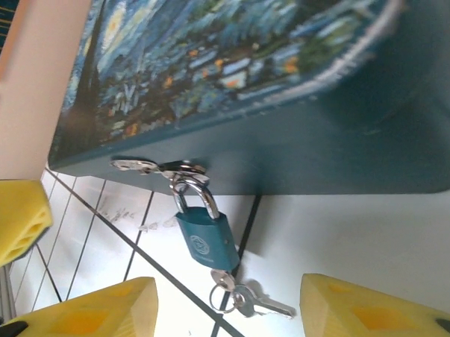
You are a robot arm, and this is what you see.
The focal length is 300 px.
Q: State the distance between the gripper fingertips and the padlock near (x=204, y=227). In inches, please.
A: The padlock near (x=204, y=227) is 1.2in away.
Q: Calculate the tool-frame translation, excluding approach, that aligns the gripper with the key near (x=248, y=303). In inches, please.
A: Go 0.4in right and 1.3in down.
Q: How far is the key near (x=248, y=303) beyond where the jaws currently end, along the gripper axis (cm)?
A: Around 2.5cm forward.
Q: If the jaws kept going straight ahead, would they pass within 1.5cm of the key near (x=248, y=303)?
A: no
